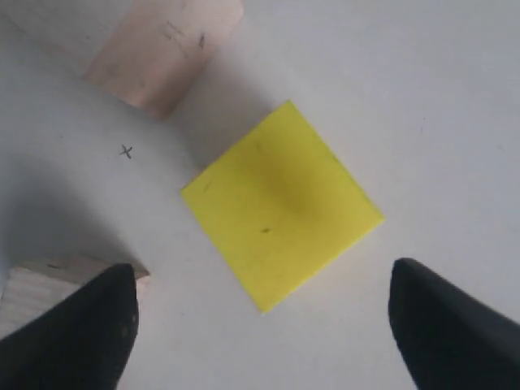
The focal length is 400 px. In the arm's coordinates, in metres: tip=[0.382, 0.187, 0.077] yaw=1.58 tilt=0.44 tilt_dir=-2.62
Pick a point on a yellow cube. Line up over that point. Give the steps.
Yellow cube: at (280, 207)
Going straight down, the gripper lands at: (283, 268)
Offset right in the picture ≈ -0.002 m
Offset up in the picture ≈ 0.023 m
Picture right, in the arm's axes = (cos(yaw), sin(yaw)) = (cos(1.58), sin(1.58)) = (-0.009, 1.000)
Picture up, in the arm's axes = (-sin(yaw), cos(yaw)) = (-1.000, -0.009)
Move = offset right × picture right + offset up × picture up = -0.002 × (-0.009, 1.000) + 0.023 × (-1.000, -0.009) = (-0.023, -0.002) m
Target = tip + move = (0.382, 0.187) + (-0.023, -0.002) = (0.359, 0.185) m
Length of the move = √((-0.023)² + (-0.002)²) = 0.023 m
Lined up before the move (within 0.02 m)? 0.023 ≥ 0.02, so no
